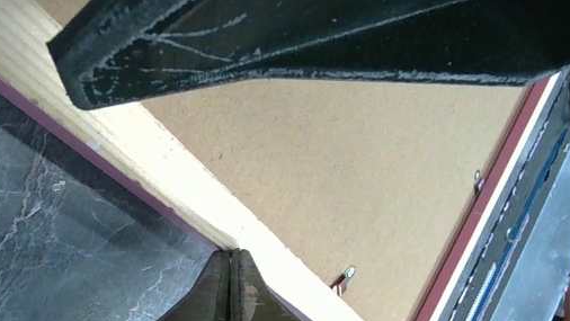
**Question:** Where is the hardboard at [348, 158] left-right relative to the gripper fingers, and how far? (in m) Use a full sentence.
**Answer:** The horizontal offset in the image from the tool tip to the hardboard at [348, 158] is 0.050 meters right.

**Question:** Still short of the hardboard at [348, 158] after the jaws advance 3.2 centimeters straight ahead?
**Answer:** yes

